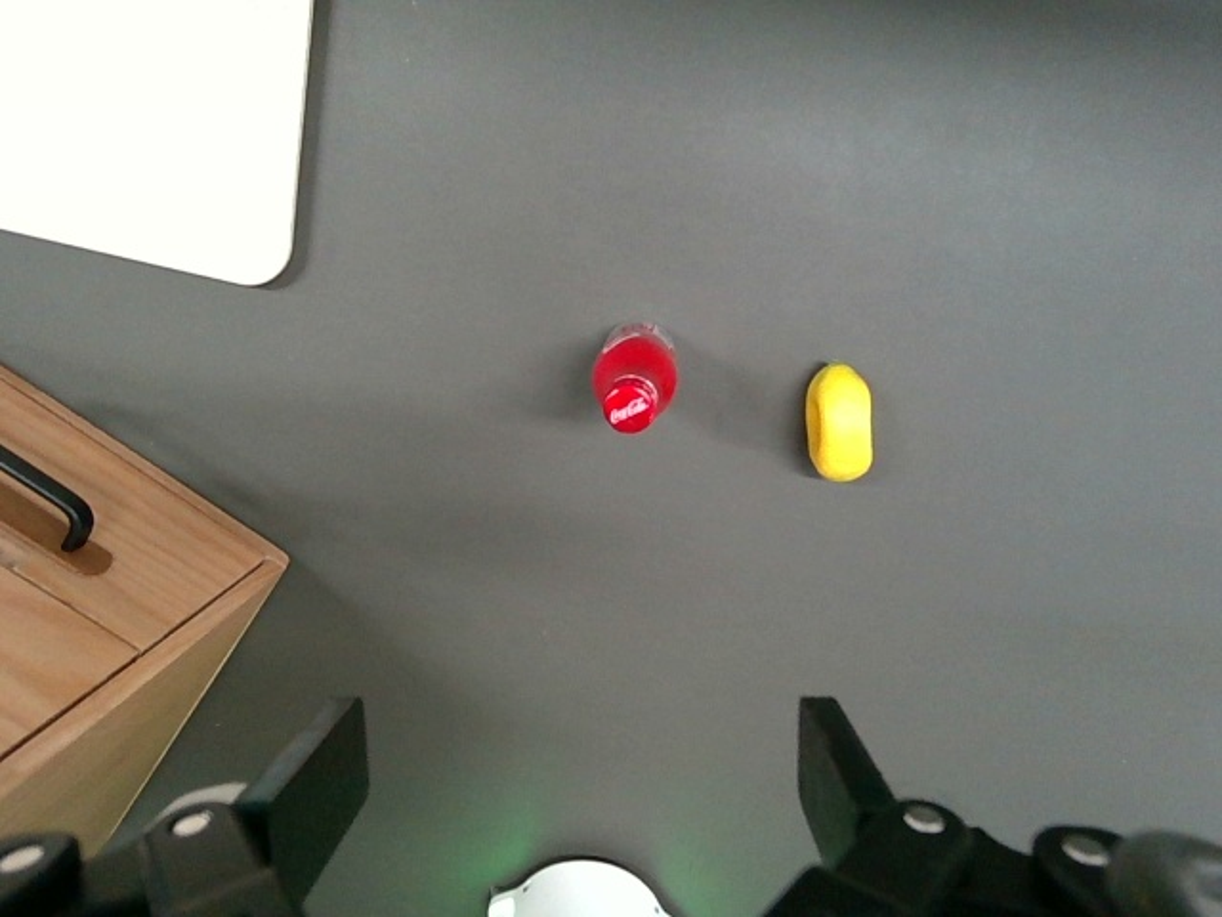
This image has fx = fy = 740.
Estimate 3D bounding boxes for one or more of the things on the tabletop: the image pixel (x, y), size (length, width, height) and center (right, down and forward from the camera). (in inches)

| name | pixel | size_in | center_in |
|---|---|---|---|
| red coca-cola bottle | [634, 375] | [1.8, 1.6, 7.2] | [0.6, -2.3, 17.9] |
| yellow oblong object | [839, 402] | [3.1, 1.6, 2.0] | [6.4, -1.1, 20.7] |

